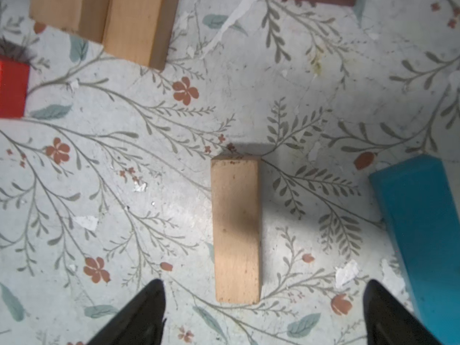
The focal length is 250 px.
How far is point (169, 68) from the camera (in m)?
0.134
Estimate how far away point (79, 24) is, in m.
0.107
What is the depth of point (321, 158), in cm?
13.2
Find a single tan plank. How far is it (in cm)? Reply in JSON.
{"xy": [236, 227], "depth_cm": 12.8}
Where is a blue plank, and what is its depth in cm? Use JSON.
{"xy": [428, 246], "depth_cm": 11.8}
